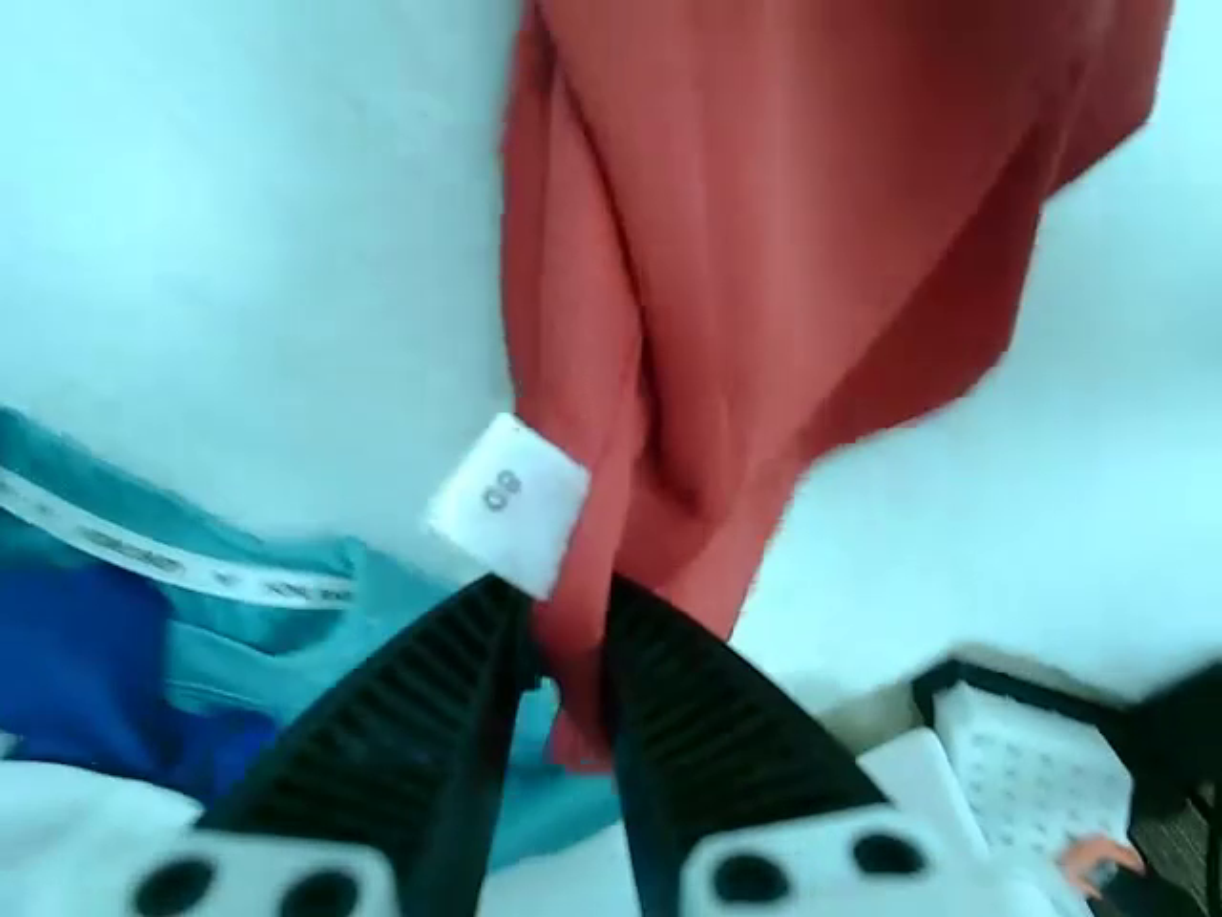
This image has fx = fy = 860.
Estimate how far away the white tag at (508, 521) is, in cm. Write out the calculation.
Real span ~ 2.1 cm
Endpoints: (481, 561), (558, 449)
Apparent span = sqrt((558 - 481)**2 + (561 - 449)**2) = 136 px
Distance = focal length * real span / apparent span = 860 * 2.1 / 136 = 13.3 cm
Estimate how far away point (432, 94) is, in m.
0.19
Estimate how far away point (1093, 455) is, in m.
0.22
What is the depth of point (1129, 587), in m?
0.24
